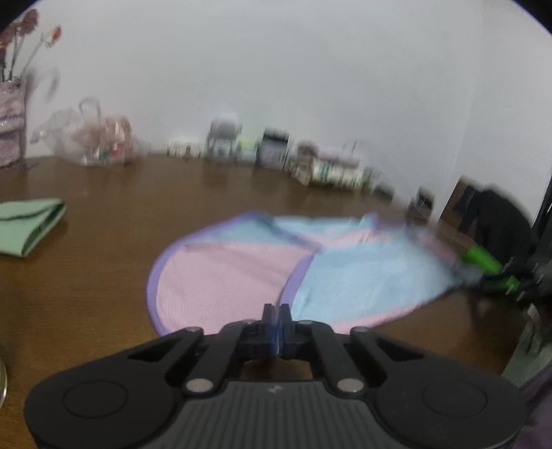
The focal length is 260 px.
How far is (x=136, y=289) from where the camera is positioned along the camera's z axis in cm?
18.7

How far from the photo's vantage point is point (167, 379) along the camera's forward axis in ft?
0.199

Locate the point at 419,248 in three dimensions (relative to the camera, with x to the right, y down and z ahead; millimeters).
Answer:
(246, -1, 395)

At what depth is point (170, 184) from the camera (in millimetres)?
420

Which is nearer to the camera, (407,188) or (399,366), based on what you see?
(399,366)

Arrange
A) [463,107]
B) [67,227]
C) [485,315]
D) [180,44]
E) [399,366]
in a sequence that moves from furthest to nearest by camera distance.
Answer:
[463,107], [180,44], [485,315], [67,227], [399,366]

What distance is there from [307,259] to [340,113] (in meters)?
0.729

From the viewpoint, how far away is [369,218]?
437 millimetres

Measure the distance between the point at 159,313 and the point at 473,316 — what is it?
371 mm

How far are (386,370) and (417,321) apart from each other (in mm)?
212

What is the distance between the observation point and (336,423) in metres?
0.044

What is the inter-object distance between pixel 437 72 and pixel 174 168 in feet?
3.993

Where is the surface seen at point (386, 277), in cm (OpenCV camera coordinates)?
(13.0, 3.3, 28.5)

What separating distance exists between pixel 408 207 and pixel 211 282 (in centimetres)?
67.3

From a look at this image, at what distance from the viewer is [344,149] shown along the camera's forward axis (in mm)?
873

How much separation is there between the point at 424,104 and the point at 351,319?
1.153m

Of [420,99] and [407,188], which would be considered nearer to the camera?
[420,99]

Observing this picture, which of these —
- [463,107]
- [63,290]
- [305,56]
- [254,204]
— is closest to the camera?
[63,290]

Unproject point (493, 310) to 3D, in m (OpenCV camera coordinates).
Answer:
(0.347, 0.097, 0.293)

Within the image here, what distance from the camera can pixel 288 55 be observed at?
0.621 meters

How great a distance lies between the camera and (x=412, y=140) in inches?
38.02

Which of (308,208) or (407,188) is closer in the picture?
(308,208)

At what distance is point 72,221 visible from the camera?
0.795 feet
